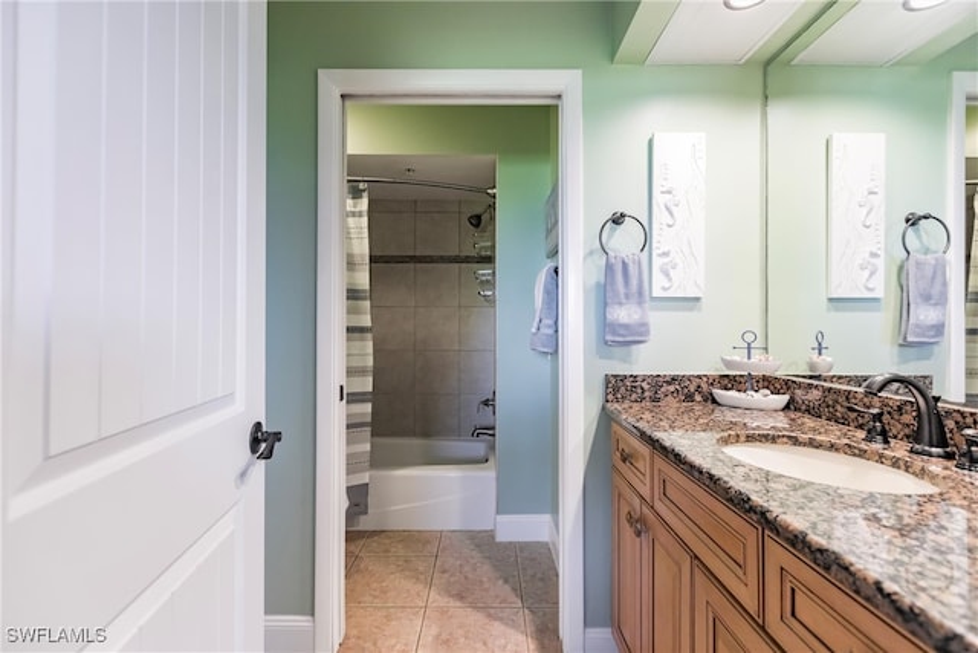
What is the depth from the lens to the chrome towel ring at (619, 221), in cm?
162.5
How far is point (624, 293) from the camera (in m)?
1.583
